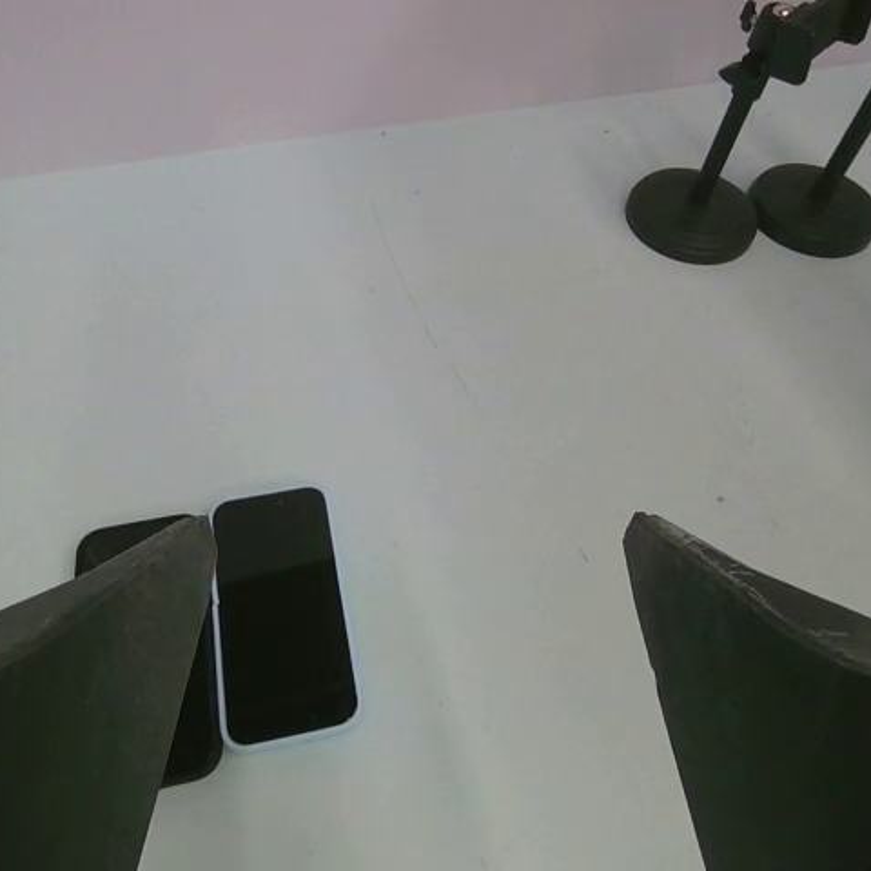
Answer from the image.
What's the fingertip-to-target distance if the target is the phone @ column 287, row 688? Use centimeters. Leave out the unit.
26.9

